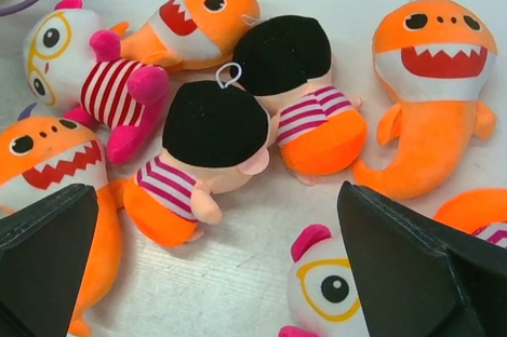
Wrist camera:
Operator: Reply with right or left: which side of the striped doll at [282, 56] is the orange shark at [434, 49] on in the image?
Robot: Right.
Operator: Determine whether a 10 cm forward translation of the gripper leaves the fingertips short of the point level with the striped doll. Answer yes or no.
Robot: Yes.
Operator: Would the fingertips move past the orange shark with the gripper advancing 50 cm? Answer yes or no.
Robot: Yes.
